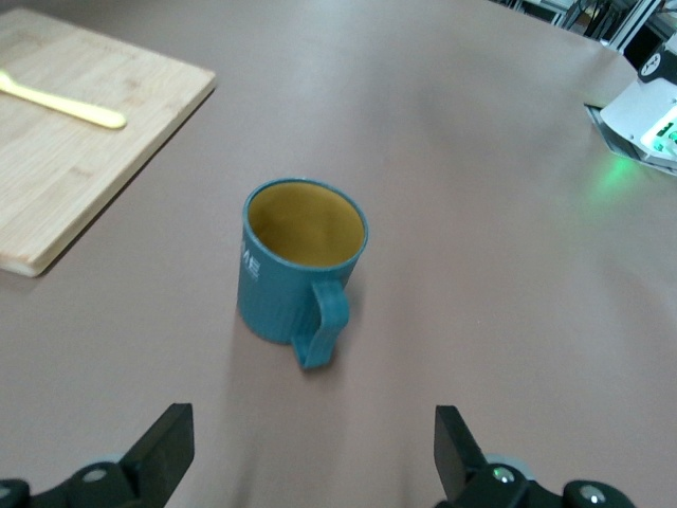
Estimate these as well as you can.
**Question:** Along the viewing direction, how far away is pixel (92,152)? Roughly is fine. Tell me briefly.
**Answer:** Close to 362 mm.

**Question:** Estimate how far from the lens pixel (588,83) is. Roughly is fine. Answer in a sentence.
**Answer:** It's about 944 mm away.

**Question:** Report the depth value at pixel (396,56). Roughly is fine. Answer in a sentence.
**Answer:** Pixel (396,56) sits about 740 mm away.

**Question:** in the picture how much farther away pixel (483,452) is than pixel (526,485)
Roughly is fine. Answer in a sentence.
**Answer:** Pixel (483,452) sits 192 mm further back.

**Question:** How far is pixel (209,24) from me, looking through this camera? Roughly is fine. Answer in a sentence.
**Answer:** It's about 626 mm away.

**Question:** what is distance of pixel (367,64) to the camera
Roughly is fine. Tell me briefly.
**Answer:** 685 mm from the camera.

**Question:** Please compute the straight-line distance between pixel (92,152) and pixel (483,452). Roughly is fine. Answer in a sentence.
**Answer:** I'd say 405 mm.

